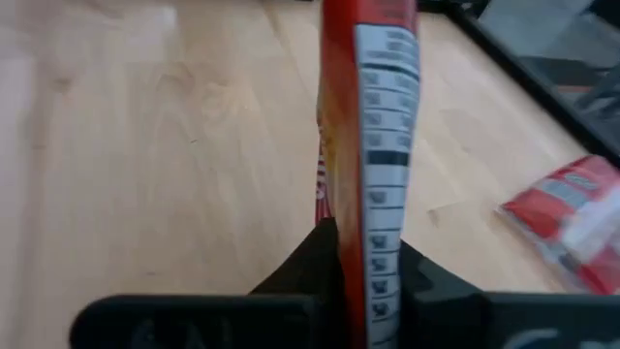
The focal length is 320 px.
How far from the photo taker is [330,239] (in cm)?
8.5

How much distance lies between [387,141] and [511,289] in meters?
0.206

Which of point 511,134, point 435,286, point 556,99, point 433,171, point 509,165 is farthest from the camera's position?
point 556,99

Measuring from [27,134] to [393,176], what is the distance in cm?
22.5

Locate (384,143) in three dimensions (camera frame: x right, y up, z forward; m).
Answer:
(0.015, 0.006, 0.063)

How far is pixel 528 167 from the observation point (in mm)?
300

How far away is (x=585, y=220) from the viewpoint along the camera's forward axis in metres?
0.249

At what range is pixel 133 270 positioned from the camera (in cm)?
15.7

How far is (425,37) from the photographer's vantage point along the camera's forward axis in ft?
1.371

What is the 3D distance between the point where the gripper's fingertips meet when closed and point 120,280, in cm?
11.7

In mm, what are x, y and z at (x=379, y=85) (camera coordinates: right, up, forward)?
(14, 18, 63)

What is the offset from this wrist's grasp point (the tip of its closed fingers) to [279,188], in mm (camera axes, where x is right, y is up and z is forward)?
(-32, 10, 101)

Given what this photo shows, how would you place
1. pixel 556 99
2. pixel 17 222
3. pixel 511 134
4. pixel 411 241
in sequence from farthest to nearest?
pixel 556 99 → pixel 511 134 → pixel 411 241 → pixel 17 222

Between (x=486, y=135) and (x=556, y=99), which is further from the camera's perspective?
(x=556, y=99)

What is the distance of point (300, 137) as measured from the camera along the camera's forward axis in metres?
0.245

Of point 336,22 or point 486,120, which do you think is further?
point 486,120

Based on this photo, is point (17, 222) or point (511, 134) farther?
point (511, 134)

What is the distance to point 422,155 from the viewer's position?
0.883ft

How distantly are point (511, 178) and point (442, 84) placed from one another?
13.1 cm

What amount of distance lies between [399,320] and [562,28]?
15.325 feet

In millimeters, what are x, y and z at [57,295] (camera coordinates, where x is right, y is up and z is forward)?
(-116, -54, 143)

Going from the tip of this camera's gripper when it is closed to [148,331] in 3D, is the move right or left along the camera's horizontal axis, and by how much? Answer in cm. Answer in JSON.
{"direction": "left", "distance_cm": 2.9}

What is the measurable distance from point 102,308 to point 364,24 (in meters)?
0.063

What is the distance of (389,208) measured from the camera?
64 millimetres

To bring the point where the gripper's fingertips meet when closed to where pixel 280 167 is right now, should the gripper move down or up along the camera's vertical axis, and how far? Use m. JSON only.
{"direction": "up", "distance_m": 0.025}

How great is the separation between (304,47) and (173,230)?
0.231 m

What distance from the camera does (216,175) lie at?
0.204m
